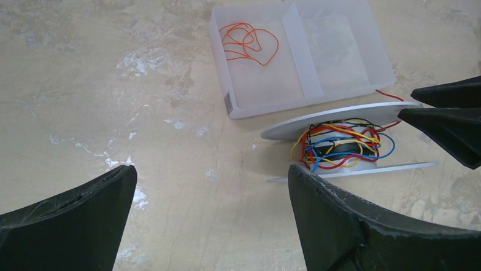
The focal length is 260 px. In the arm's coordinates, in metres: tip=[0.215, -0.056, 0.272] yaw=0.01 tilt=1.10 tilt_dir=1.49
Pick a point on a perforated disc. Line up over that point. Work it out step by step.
Perforated disc: pixel (378, 112)
Spot straight below the gripper: (188, 186)
Offset right in the picture ≈ 0.193 m
Offset up in the picture ≈ 0.074 m
Picture right, in the arm's axes = (cos(yaw), sin(yaw)) = (cos(0.01), sin(0.01)) = (1.000, 0.010)
Picture up, in the arm's axes = (-sin(yaw), cos(yaw)) = (-0.010, 1.000)
Move = offset right · picture right + offset up · picture up = 0.193 · (1.000, 0.010) + 0.074 · (-0.010, 1.000) = (0.192, 0.076) m
New position = tip + move = (0.215, -0.056) + (0.192, 0.076) = (0.407, 0.020) m
Distance to move = √(0.192² + 0.076²) = 0.206 m
Lined up before the move (within 0.02 m)? 0.206 ≥ 0.02, so no
